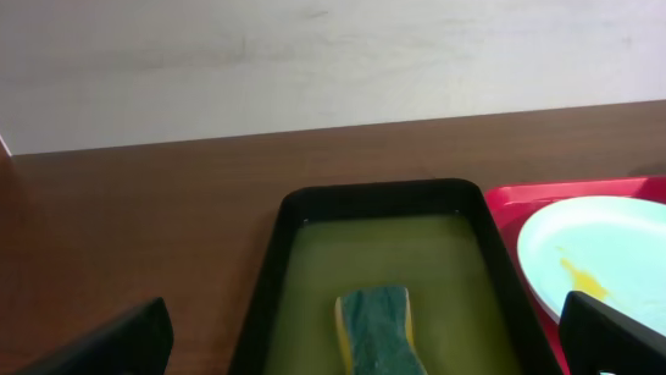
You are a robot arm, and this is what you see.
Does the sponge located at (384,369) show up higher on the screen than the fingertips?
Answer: no
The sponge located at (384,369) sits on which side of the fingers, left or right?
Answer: right
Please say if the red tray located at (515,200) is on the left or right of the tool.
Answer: right
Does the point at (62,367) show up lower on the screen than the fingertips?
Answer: yes
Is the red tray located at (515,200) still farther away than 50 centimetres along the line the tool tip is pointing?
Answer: no
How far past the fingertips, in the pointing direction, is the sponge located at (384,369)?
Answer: 3.5 inches
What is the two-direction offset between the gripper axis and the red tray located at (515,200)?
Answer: 6.0 inches to the right, then 5.2 inches down
